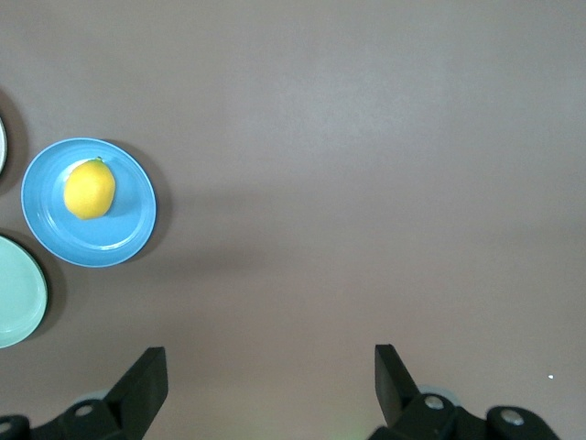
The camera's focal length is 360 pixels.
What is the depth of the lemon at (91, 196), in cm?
49.7
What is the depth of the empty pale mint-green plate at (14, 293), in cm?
59.5
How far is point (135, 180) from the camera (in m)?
0.543
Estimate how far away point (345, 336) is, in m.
0.621
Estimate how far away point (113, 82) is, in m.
0.525
